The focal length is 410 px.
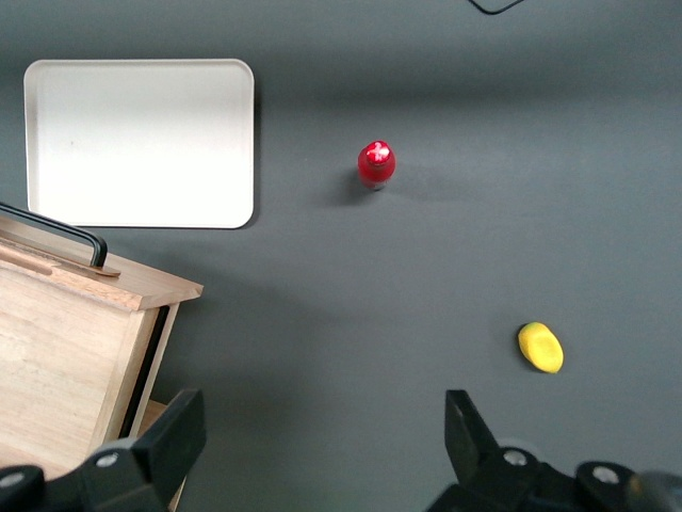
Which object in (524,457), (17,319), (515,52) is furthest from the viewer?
(515,52)

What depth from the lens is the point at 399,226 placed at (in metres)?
0.672

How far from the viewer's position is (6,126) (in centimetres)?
69.5

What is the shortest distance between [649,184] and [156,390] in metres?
0.886

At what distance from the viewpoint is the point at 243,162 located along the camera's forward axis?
679 mm

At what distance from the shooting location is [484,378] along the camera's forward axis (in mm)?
676

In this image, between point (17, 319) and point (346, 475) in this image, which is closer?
point (17, 319)

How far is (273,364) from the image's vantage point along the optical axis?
0.690 m

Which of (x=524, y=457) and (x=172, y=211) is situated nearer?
(x=524, y=457)

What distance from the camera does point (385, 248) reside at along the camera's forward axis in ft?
2.213

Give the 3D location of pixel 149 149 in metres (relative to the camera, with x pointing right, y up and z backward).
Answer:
(-0.330, 0.179, -0.686)

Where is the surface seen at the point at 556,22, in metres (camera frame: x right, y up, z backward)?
(0.336, 0.373, -0.649)

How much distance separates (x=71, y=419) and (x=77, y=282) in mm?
213

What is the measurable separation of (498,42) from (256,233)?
499mm

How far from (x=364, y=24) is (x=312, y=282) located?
0.429 meters

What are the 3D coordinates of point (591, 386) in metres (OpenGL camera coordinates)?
(0.404, -0.214, -0.669)

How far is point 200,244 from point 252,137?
19.9cm

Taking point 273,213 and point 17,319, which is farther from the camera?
point 273,213

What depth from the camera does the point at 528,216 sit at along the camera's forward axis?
663mm

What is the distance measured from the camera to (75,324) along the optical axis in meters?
0.478

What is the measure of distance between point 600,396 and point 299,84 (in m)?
0.711

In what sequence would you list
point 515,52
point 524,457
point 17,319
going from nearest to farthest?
point 524,457 → point 17,319 → point 515,52

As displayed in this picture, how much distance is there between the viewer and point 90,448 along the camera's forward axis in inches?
16.47
